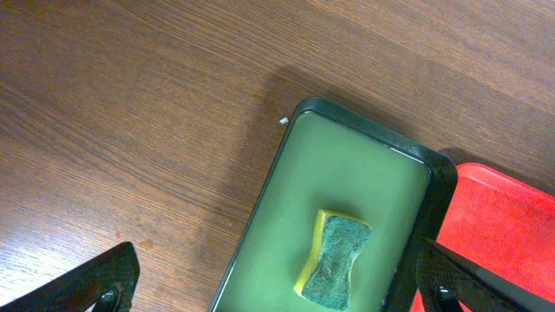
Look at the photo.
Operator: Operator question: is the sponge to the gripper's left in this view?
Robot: No
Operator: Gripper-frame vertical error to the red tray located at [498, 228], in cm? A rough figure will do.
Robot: down by 15
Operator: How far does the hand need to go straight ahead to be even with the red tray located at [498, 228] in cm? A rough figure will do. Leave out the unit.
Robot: 19
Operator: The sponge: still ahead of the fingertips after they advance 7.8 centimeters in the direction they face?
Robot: Yes
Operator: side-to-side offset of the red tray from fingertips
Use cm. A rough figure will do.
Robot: right by 26
